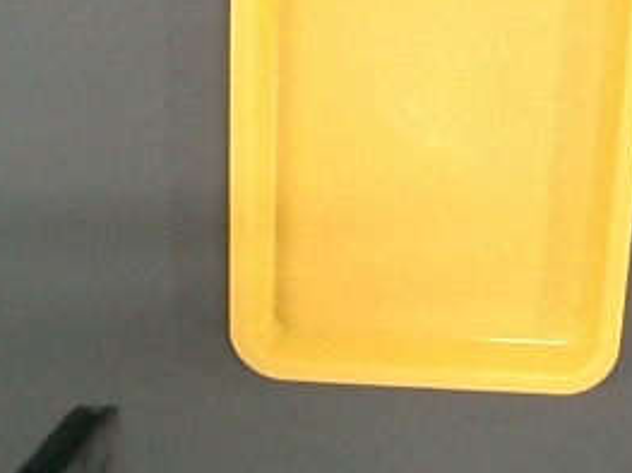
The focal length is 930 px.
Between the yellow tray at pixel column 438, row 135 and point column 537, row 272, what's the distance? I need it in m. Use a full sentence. The segment joining the yellow tray at pixel column 438, row 135 and point column 537, row 272 has a length of 0.120 m.
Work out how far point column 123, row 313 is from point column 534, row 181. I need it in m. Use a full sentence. From point column 123, row 313 to point column 534, row 181 it is 0.307 m.
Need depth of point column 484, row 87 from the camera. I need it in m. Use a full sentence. The depth of point column 484, row 87 is 0.607 m.
